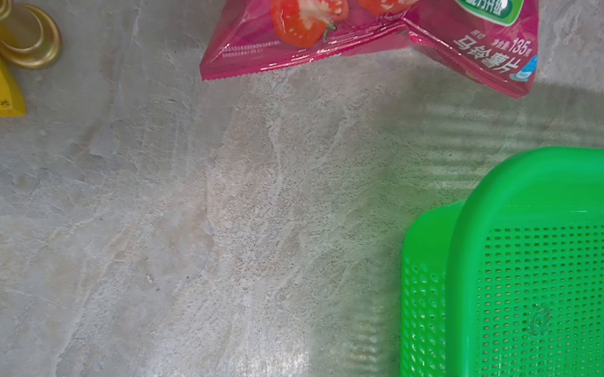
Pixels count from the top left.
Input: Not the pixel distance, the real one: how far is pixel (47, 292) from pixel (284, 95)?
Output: 18.0 centimetres.
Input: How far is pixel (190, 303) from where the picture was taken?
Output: 20.4 centimetres.
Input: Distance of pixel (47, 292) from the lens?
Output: 17.9 centimetres.
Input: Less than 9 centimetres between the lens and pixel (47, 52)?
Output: No.
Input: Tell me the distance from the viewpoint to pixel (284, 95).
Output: 22.6 centimetres.
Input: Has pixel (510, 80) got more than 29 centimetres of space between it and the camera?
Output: No.
